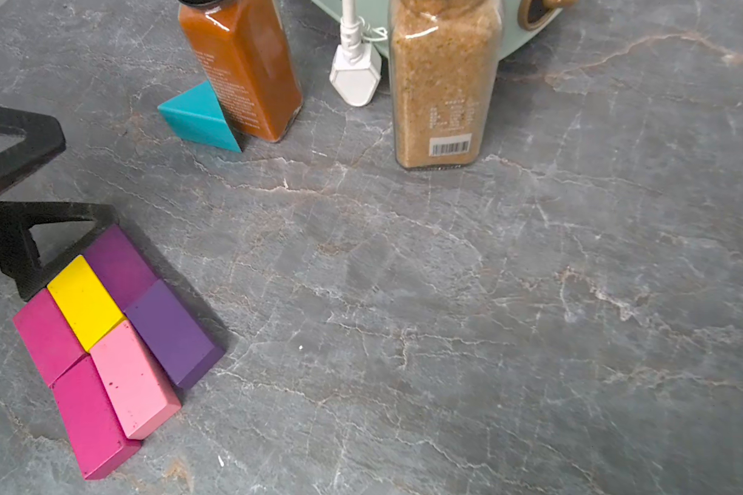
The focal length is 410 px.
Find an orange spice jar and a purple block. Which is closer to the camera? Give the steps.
Orange spice jar: pixel (231, 22), depth ≈ 21.1 cm
Purple block: pixel (186, 351), depth ≈ 23.2 cm
Comparison: 21.1 < 23.2
Closer: orange spice jar
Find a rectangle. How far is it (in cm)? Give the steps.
Position in the image: (142, 397)
Edges: (107, 334), (157, 427)
Apparent size = √((157 − 107)² + (427 − 334)²) = 106 px
Actual size ≈ 6.2 cm
Distance from the camera = focal length × actual size ÷ apparent size = 410 × 6.2 ÷ 106 = 24.0 cm
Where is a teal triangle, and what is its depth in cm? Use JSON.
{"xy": [195, 116], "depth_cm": 27.2}
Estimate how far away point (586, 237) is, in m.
0.221
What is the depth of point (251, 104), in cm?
25.4
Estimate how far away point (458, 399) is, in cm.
20.7
